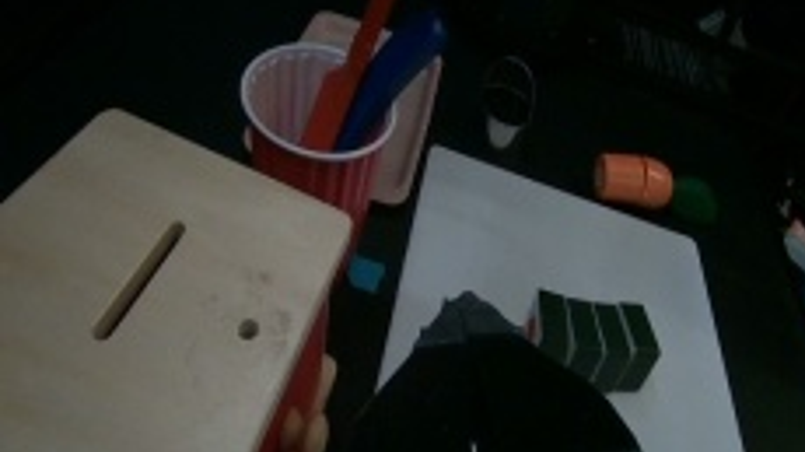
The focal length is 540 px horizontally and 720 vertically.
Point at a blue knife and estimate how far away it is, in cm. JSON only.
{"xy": [414, 43], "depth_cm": 34.5}
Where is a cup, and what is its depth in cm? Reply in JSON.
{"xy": [278, 89], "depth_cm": 38.7}
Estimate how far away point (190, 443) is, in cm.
20.9
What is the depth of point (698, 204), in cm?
55.8
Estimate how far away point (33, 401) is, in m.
0.204
